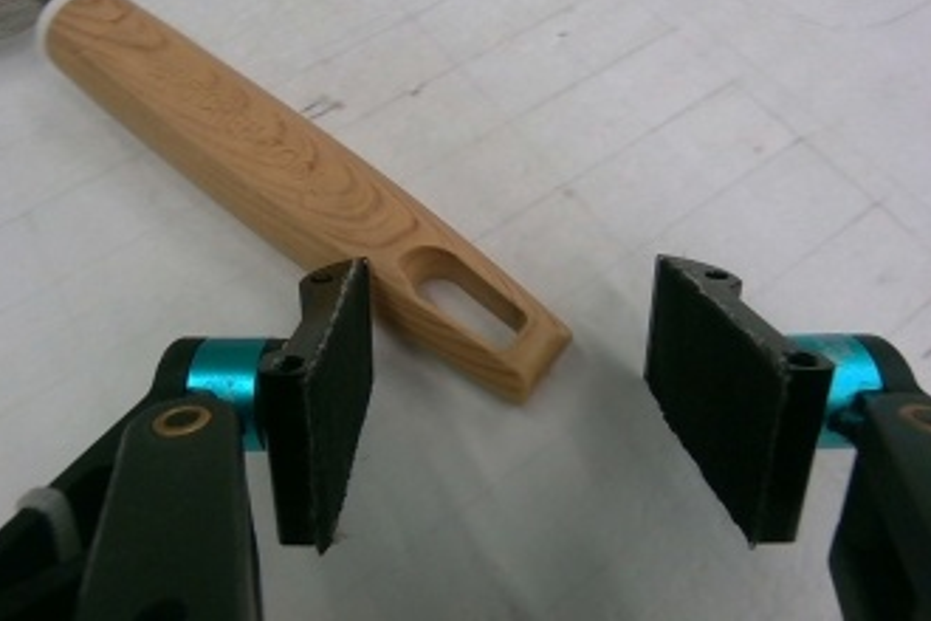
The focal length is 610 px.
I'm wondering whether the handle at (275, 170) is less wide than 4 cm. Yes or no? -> Yes.
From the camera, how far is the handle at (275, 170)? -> About 10.7 cm.
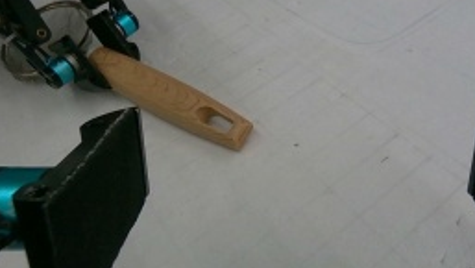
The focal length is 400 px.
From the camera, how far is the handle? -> About 22.8 cm.
